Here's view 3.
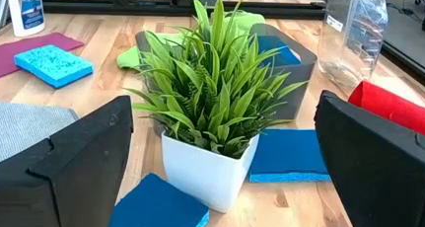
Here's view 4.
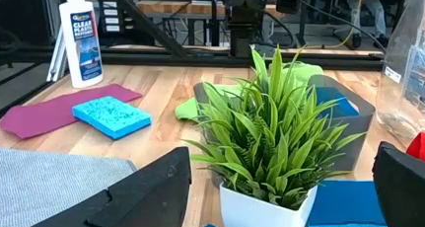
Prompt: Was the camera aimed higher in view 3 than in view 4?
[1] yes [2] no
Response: 2

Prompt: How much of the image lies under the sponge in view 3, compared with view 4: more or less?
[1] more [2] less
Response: 1

